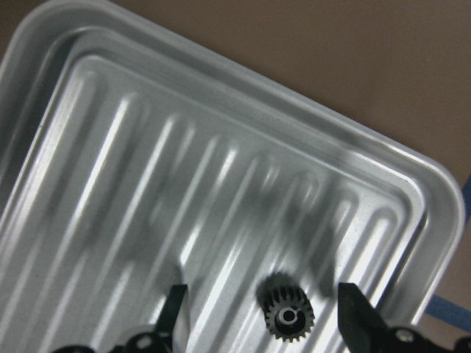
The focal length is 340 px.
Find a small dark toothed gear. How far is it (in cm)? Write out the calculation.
Location: (288, 312)
Edges: (265, 319), (311, 308)
Size in the image = √((311 - 265)² + (319 - 308)²) = 47 px
Physical size ≈ 2.1 cm
Distance from the camera = focal length × physical size / size in the image = 340 × 2.1 / 47 = 15.2 cm
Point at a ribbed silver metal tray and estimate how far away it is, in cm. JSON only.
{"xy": [160, 165], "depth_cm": 15.0}
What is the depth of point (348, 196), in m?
0.156
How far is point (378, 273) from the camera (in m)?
0.161
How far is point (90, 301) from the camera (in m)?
0.154
